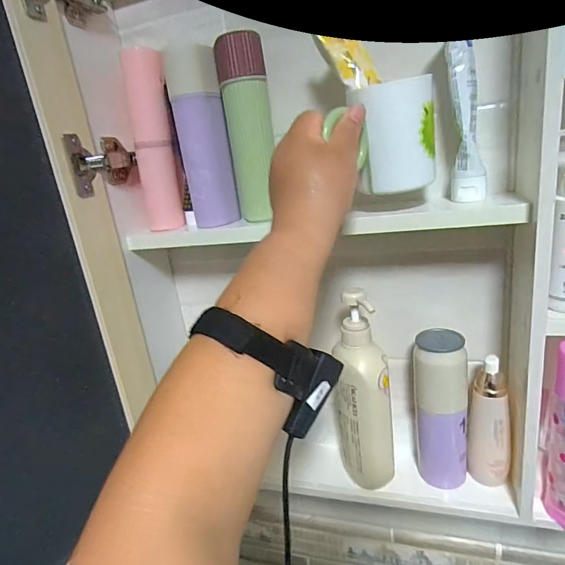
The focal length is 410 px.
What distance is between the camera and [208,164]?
0.472 metres

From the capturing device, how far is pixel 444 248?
49.2 cm

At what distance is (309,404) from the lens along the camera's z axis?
0.322 m

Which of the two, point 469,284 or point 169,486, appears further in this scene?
point 469,284

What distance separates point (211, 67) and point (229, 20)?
66 mm

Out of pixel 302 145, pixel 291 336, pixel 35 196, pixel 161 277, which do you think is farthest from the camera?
pixel 161 277

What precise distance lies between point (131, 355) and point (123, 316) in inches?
1.96

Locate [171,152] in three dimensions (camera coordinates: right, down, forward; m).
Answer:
(-0.135, -0.157, 0.500)

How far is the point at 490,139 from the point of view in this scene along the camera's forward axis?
0.434m

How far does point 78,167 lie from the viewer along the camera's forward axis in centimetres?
43.6

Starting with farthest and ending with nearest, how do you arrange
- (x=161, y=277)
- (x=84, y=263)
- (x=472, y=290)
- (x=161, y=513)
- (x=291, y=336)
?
1. (x=161, y=277)
2. (x=472, y=290)
3. (x=84, y=263)
4. (x=291, y=336)
5. (x=161, y=513)

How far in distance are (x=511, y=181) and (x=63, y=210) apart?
474 millimetres

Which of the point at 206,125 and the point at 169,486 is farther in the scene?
the point at 206,125

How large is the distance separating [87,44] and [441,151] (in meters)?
0.408

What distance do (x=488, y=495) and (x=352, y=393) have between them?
22.1 centimetres

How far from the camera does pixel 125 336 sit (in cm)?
49.6

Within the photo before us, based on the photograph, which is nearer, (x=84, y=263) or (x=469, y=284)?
(x=84, y=263)

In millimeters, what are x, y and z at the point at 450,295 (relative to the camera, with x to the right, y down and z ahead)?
(206, 16, 507)

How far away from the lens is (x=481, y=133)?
43.5 centimetres

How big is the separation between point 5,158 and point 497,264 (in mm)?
517

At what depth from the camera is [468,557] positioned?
2.047ft

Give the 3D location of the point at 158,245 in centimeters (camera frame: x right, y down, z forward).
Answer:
(-15.7, -4.7, 52.2)

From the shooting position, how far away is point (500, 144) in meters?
0.433
